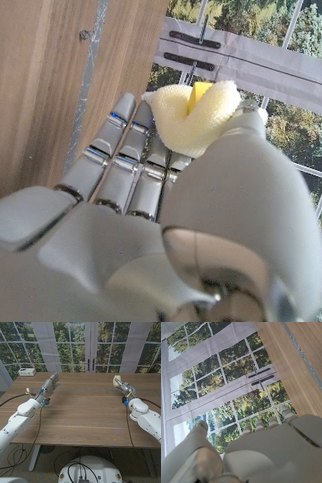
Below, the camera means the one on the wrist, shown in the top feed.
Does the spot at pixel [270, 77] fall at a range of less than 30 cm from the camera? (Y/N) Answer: N
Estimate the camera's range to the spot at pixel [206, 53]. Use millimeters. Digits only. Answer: 457
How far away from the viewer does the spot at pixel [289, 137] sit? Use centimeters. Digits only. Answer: 44.0
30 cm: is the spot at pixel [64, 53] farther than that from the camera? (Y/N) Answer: N
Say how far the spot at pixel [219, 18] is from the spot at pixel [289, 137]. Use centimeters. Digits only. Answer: 29.3
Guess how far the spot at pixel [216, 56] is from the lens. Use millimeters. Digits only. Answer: 452
